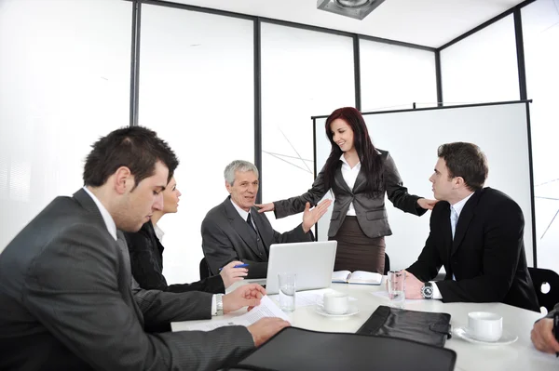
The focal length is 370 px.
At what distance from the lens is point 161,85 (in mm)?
3893

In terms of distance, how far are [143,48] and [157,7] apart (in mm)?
480

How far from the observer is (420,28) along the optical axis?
15.0 ft

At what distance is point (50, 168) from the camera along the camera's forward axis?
3447mm

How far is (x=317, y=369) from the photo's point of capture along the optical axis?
714mm

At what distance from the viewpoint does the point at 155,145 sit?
42.0 inches

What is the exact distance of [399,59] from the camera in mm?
4934

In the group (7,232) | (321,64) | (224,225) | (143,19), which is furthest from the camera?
(321,64)

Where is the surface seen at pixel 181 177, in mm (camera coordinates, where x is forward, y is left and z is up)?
(3908, 1034, 88)

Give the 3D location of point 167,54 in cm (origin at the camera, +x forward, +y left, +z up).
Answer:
(393, 119, 139)

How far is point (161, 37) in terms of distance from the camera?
3920 millimetres

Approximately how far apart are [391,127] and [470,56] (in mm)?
1552

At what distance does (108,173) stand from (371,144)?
6.76 ft

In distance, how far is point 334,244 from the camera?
1612mm

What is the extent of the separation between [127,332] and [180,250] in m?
3.15

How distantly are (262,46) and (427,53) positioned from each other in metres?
2.36

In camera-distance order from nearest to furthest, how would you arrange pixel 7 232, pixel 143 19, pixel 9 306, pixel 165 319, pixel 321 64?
1. pixel 9 306
2. pixel 165 319
3. pixel 7 232
4. pixel 143 19
5. pixel 321 64

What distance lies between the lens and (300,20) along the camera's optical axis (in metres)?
4.43

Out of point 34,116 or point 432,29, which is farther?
point 432,29

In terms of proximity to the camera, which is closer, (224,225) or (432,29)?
(224,225)

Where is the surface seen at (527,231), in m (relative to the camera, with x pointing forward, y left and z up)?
(3.56, -2.38, -0.44)

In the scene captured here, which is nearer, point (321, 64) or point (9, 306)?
point (9, 306)

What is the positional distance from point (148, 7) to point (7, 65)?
1430 mm
